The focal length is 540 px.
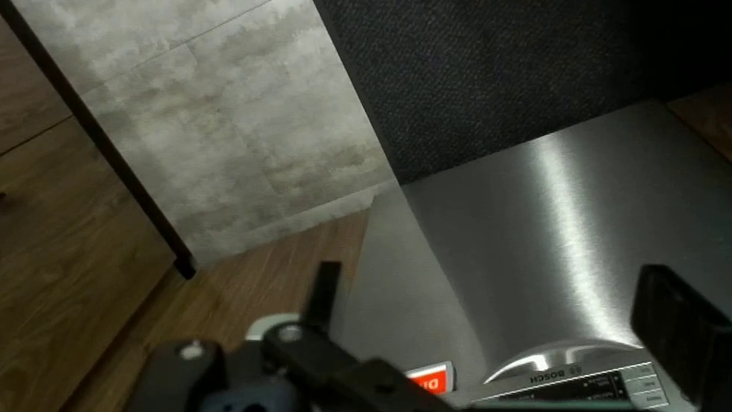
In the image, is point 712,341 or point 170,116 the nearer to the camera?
point 712,341

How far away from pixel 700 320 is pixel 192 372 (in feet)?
0.373

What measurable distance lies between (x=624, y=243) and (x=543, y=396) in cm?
27.2

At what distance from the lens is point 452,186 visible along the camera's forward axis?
3.518ft

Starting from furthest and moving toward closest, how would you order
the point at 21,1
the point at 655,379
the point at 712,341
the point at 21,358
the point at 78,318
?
the point at 21,1, the point at 78,318, the point at 21,358, the point at 655,379, the point at 712,341

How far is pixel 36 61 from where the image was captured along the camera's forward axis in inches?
45.32

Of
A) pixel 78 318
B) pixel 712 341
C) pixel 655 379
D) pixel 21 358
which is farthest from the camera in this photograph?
pixel 78 318

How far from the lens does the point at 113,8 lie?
1.158m

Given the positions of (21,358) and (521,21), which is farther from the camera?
(521,21)

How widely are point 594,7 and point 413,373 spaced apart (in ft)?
2.597

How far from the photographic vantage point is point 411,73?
3.738 ft

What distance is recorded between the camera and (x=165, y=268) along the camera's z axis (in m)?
1.295

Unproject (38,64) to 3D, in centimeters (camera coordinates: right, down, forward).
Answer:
(-67.4, -29.1, 115.5)

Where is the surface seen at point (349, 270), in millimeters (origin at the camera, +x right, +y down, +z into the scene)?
(-29, 117, 981)

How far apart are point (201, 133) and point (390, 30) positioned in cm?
49.5

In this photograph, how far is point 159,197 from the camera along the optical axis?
4.494 feet

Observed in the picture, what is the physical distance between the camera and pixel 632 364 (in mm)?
507

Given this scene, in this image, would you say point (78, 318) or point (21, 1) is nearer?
point (78, 318)

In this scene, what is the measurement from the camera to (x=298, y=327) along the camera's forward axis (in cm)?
11.7

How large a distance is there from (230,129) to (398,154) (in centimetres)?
38.7

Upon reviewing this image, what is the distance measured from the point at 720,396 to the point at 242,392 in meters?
0.087

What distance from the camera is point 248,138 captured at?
1.263m

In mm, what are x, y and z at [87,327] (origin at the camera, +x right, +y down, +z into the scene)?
(-518, 227, 1024)
